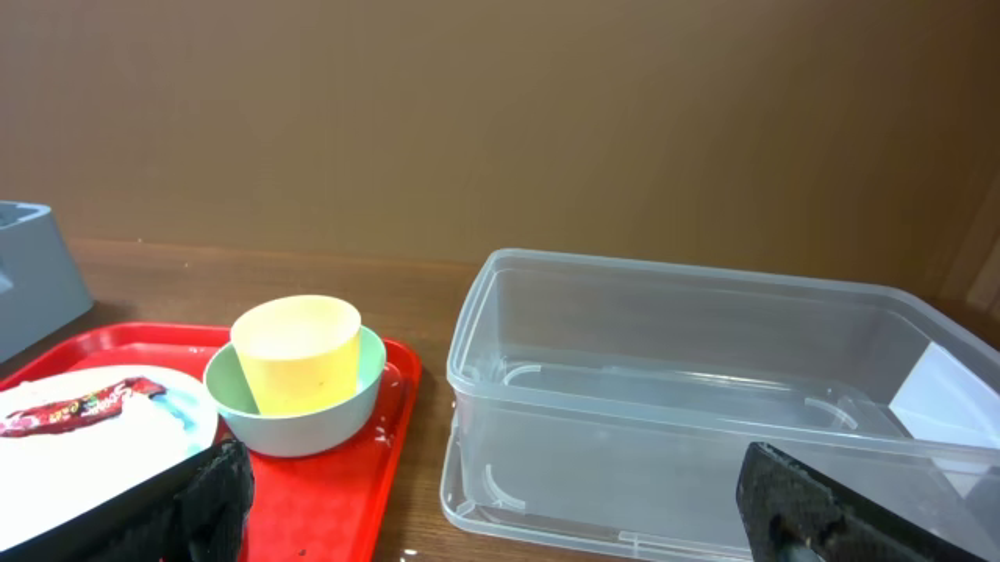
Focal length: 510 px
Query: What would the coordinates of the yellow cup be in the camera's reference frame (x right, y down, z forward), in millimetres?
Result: (-124, 35, 318)
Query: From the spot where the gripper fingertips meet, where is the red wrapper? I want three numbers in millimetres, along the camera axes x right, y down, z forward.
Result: (-275, 52, 223)
